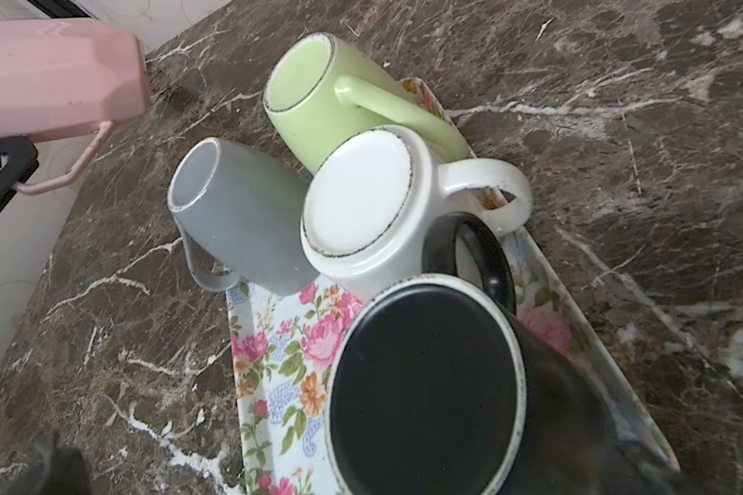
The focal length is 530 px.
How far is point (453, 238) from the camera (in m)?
0.22
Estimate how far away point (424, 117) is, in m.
0.30
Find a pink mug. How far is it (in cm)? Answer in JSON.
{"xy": [49, 75], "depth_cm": 35.3}
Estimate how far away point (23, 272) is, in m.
0.77
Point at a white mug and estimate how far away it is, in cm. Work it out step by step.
Pixel: (384, 187)
Edges: (303, 246), (484, 159)
Size in pixels = sqrt((484 - 303)^2 + (246 - 159)^2) = 201 px
Physical size ≈ 9.8 cm
Depth = focal length * physical size / size in pixels = 530 * 9.8 / 201 = 25.8 cm
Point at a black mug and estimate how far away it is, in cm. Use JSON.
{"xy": [468, 419], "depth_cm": 16.3}
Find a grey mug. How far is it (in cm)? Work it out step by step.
Pixel: (232, 193)
Edges: (231, 142), (247, 279)
Size in pixels = sqrt((247 - 231)^2 + (279 - 142)^2) = 138 px
Physical size ≈ 8.8 cm
Depth = focal length * physical size / size in pixels = 530 * 8.8 / 138 = 33.8 cm
